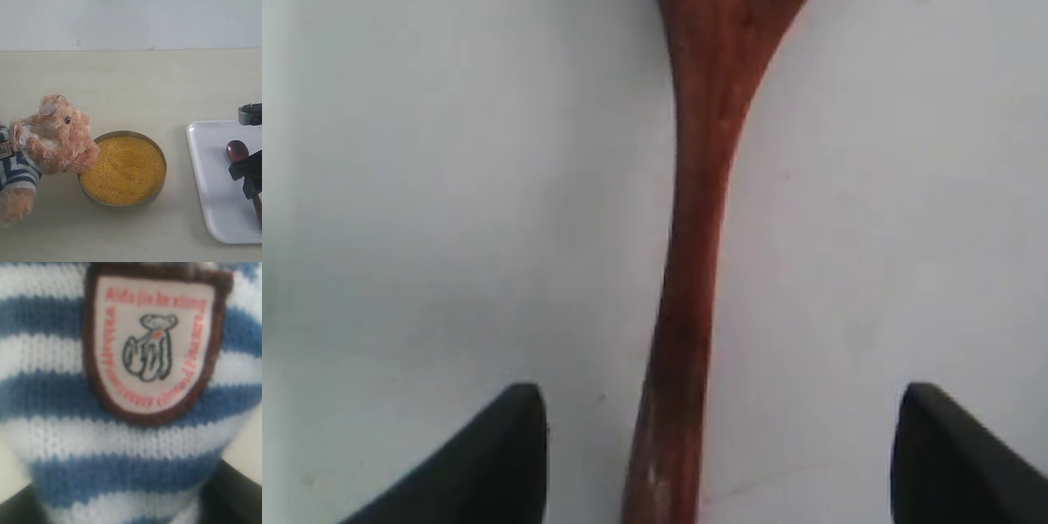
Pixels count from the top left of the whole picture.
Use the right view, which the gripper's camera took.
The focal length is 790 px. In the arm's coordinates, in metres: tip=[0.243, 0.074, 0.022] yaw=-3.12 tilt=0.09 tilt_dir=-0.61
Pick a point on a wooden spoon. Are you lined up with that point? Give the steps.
Wooden spoon: pixel (697, 258)
Going straight down, the gripper lands at: (733, 356)
Gap right in the picture ≈ -0.007 m
Gap up in the picture ≈ 0.022 m
Picture right, in the arm's axes = (cos(yaw), sin(yaw)) = (cos(-3.12), sin(-3.12)) = (-1.000, -0.022)
Picture up, in the arm's axes = (-sin(yaw), cos(yaw)) = (0.022, -1.000)
Move = gap right * picture right + gap up * picture up = -0.007 * (-1.000, -0.022) + 0.022 * (0.022, -1.000) = (0.007, -0.022) m
New position = tip + move = (0.243, 0.074) + (0.007, -0.022) = (0.250, 0.052) m
Length of the move = sqrt(0.007^2 + (-0.022)^2) = 0.023 m
Lined up (within 0.02 m)? 0.023 >= 0.02, so no
